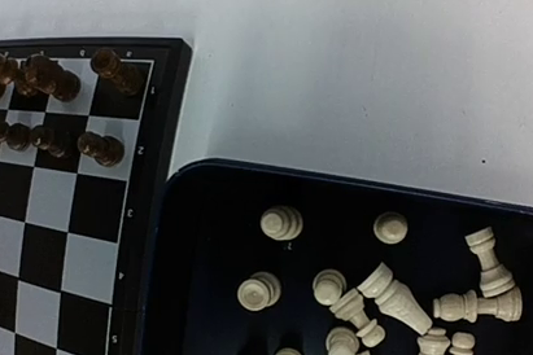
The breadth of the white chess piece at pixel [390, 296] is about 14 millimeters.
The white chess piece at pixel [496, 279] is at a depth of 187 millimeters.
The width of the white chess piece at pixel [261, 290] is 21 millimeters.
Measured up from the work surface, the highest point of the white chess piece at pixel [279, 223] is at 26 millimeters.
